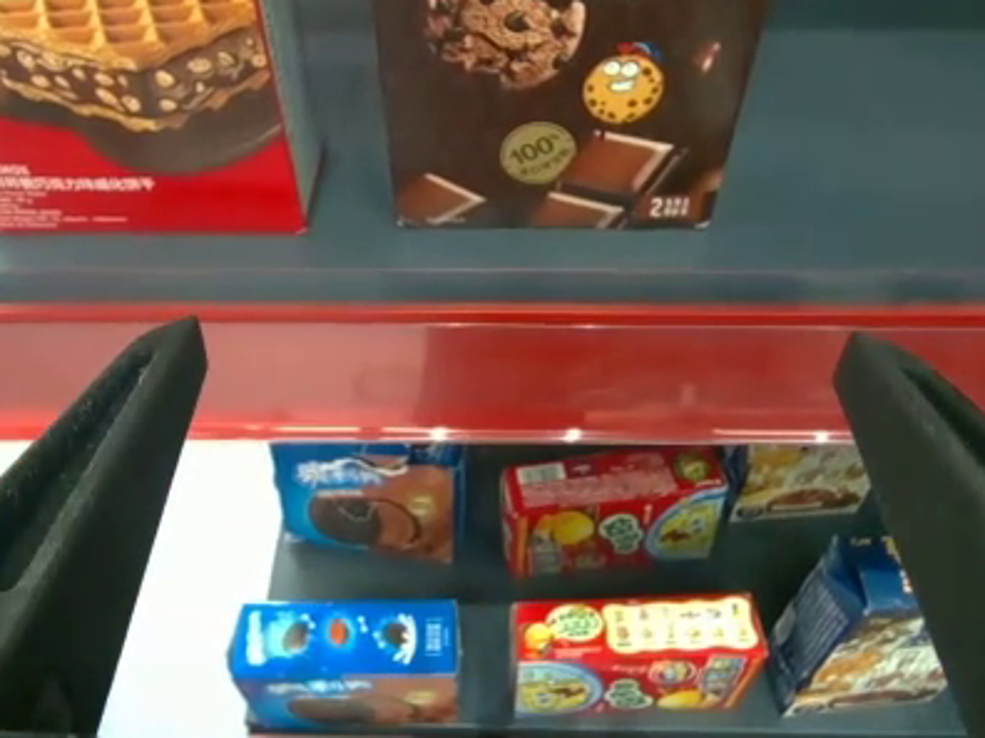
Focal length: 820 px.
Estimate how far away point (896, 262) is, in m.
0.23
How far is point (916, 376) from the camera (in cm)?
11.1
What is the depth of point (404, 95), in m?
0.21
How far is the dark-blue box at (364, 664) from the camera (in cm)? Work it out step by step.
Real size: about 13.2 cm
Endpoints: (230, 664), (458, 664)
Size in the image = 458 - 230 = 228 px
Depth = focal length * real size / size in the image = 820 * 13.2 / 228 = 47.5 cm
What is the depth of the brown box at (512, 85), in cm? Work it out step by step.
Real size: about 9.0 cm
Endpoints: (384, 85), (744, 85)
Size in the image = 744 - 384 = 360 px
Depth = focal length * real size / size in the image = 820 * 9.0 / 360 = 20.5 cm
